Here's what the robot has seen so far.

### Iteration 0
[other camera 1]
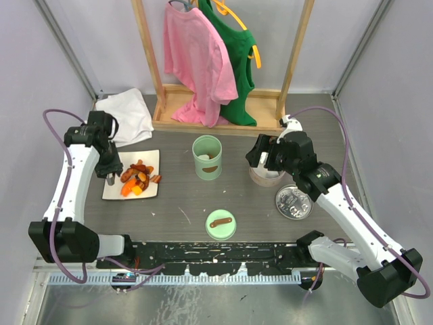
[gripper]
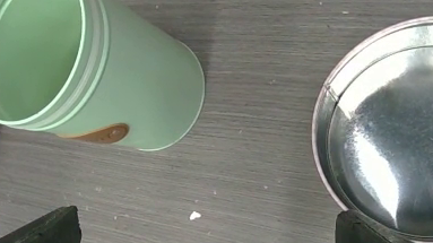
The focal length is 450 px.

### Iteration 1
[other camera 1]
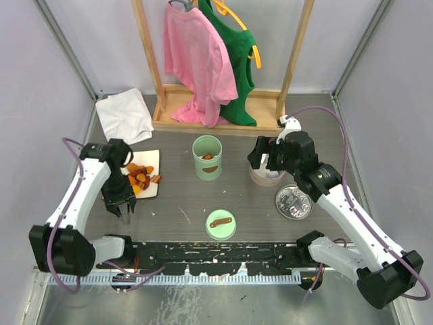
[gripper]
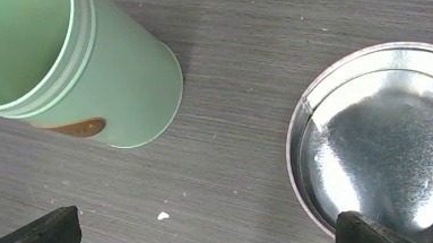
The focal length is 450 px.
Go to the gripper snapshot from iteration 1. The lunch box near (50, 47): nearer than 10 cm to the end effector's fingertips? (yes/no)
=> No
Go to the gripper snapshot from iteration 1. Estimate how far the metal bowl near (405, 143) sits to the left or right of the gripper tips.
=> My estimate is 14.2 cm right.
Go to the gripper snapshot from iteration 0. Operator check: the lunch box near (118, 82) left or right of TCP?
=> Left, that's it.
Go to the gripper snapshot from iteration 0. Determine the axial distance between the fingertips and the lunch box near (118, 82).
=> About 13.9 cm, forward only.
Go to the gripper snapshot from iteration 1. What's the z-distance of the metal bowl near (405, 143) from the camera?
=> I'd say 32.1 cm.
